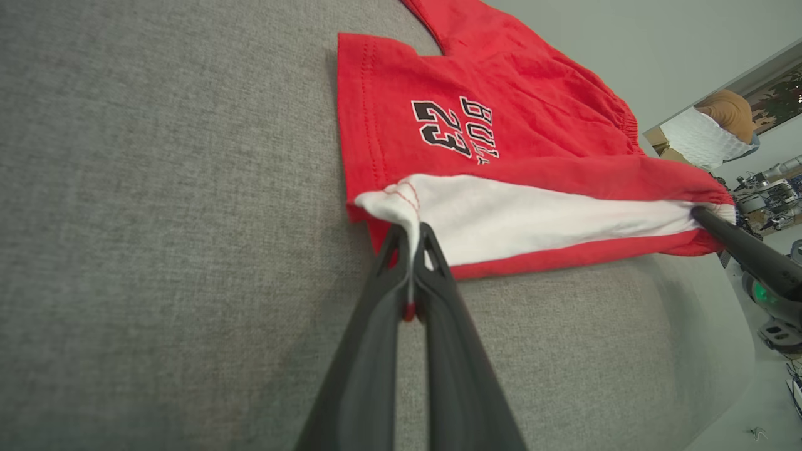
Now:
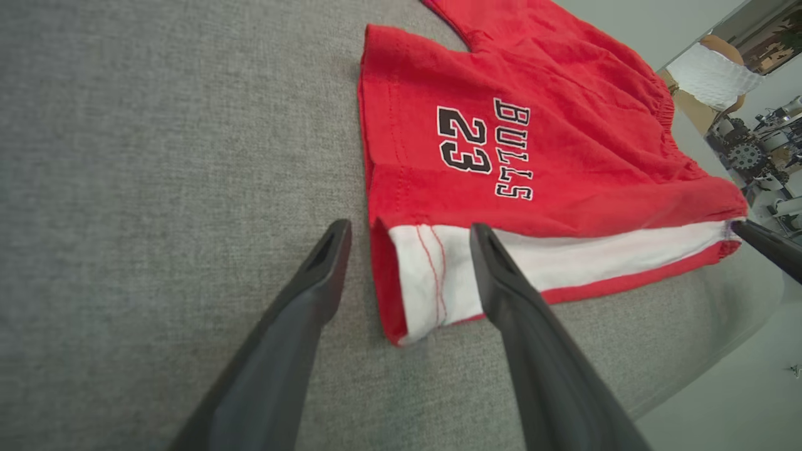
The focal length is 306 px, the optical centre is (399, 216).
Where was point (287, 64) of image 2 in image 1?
[304, 140]
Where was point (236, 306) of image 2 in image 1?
[222, 432]
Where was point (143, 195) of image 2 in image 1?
[133, 301]
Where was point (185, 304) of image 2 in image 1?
[168, 431]
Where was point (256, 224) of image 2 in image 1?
[253, 333]
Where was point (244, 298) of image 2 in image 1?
[231, 422]
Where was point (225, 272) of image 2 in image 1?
[214, 392]
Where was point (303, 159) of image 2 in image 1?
[310, 253]
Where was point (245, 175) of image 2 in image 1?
[247, 275]
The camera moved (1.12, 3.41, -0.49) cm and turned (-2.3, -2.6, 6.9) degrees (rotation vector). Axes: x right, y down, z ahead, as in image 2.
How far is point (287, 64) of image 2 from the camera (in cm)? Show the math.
In image 1: (304, 140)
Lens distortion: small
Without the rotation = (304, 140) rotated by (2.3, 2.6, -6.9) degrees = (309, 139)
Disparity in y = 139 - 64 = 75 px
Pixels from centre = 139 - 216 = -77 px
Depth = (focal length · move down - pixels from centre · move ahead) / disparity = (306 · 3.41 - (-77) · (-0.49)) / 75 = (1043.46 - 37.73) / 75 = 1005.73 / 75 = 13.4 cm
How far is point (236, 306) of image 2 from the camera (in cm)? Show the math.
In image 1: (222, 432)
Lens distortion: too large to triangulate
Depth by eye ≈ 9.0 cm
